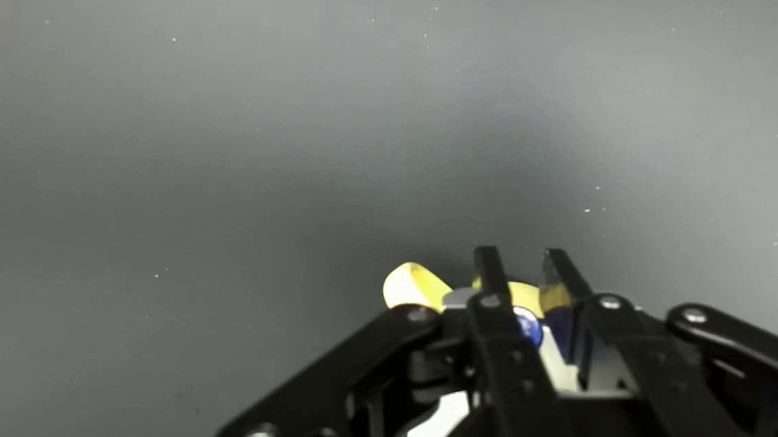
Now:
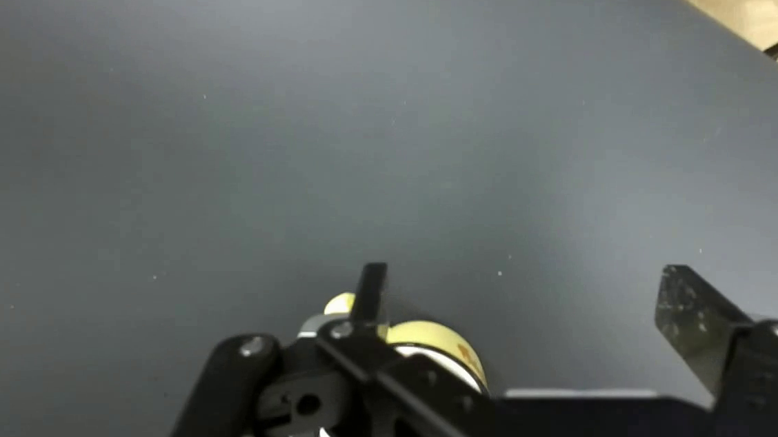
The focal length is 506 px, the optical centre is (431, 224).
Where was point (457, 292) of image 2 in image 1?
[536, 241]
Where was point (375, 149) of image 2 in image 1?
[407, 75]
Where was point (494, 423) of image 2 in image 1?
on the gripper
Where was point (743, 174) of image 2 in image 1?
out of view
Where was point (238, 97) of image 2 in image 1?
[219, 31]
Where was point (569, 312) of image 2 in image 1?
[679, 246]
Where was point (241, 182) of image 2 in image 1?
[242, 142]
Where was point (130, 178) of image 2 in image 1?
[101, 157]
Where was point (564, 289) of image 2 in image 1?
[671, 218]
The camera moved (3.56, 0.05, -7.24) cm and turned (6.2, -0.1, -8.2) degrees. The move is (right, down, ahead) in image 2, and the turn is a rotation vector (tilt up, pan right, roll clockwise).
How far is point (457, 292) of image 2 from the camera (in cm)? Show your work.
Match in image 1: (536, 241)
Lens distortion: small
Without the rotation = (536, 241) rotated by (-6.2, 0.1, 8.2) degrees = (531, 311)
Parallax in x = 531 - 457 = 74 px
Pixels from centre = 531 - 431 = 100 px
Depth = (focal length × move right - pixels from centre × move ahead) / parallax = (506 × 3.56 - 100 × (-7.24)) / 74 = (1801.36 - (-724)) / 74 = 2525.36 / 74 = 34.1 cm
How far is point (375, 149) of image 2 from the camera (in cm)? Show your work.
Match in image 1: (407, 75)
Lens distortion: small
Without the rotation = (407, 75) rotated by (-6.2, 0.1, 8.2) degrees = (426, 131)
Parallax in x = 426 - 375 = 51 px
Pixels from centre = 426 - 431 = -5 px
Depth = (focal length × move right - pixels from centre × move ahead) / parallax = (506 × 3.56 - (-5) × (-7.24)) / 51 = (1801.36 - 36.2) / 51 = 1765.16 / 51 = 34.6 cm
